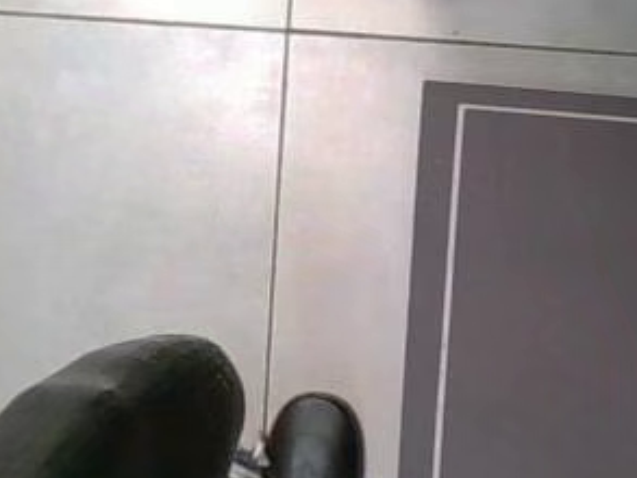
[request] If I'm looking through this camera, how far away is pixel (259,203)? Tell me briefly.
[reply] In this image, the depth of pixel (259,203) is roughly 65.5 cm.
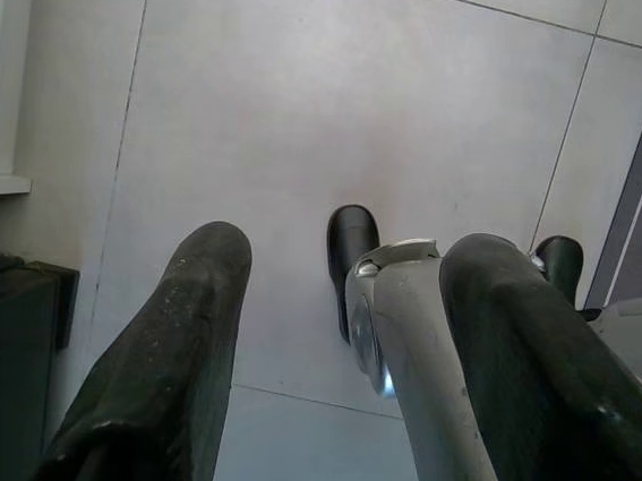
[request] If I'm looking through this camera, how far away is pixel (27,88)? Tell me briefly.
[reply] In this image, the depth of pixel (27,88) is roughly 58.6 cm.
